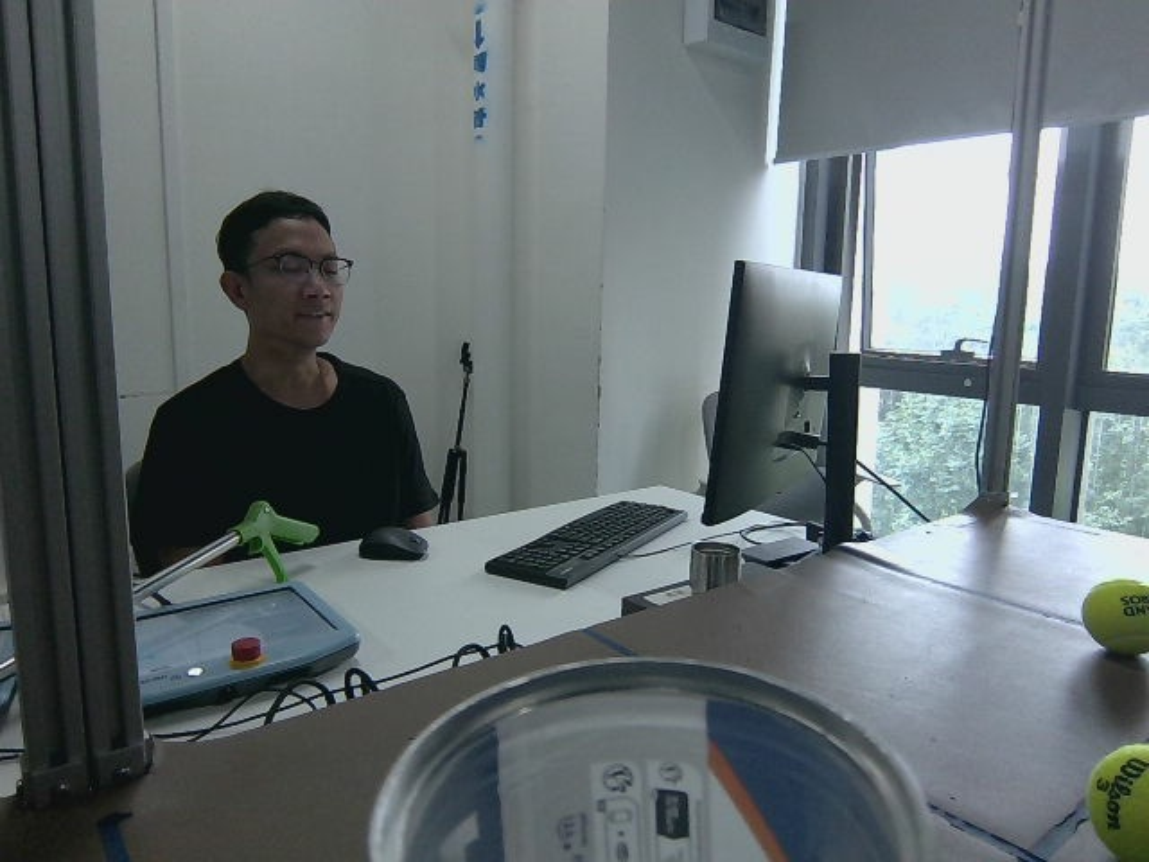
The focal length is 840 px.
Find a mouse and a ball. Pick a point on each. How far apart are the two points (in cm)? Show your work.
Mouse: at (388, 543), depth ≈ 128.1 cm
Ball: at (1115, 609), depth ≈ 72.4 cm
Gap across the image ≈ 75.7 cm
Depth gap = 128.1 − 72.4 = 55.7 cm
Total distance = √(gap across the image² + depth gap²) = √(75.7² + 55.7²) = 94.0 cm
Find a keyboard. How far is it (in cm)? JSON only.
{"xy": [587, 543], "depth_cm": 131.5}
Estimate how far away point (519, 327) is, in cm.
264.8
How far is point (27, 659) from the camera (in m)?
0.468
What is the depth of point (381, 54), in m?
2.567
